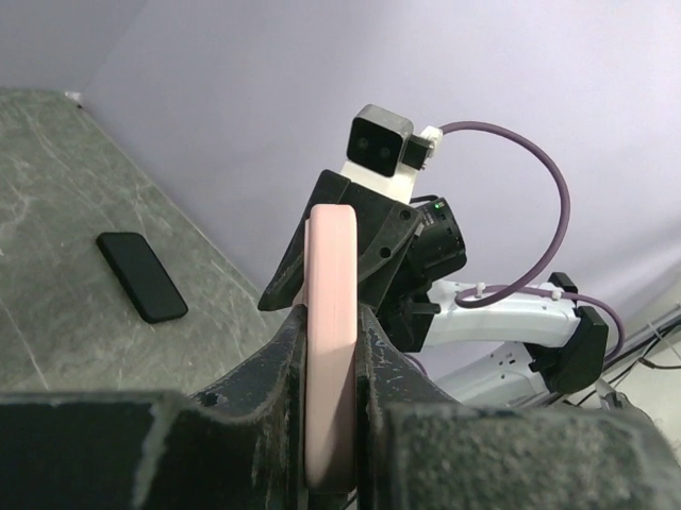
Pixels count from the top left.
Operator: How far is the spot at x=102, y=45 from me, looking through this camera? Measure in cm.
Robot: 81.0
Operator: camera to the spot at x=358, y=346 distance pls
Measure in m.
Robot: 0.106
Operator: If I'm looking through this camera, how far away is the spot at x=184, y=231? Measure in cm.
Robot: 81.7
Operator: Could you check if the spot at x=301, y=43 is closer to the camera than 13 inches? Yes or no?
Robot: No
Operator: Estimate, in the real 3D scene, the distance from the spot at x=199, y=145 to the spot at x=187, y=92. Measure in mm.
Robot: 93
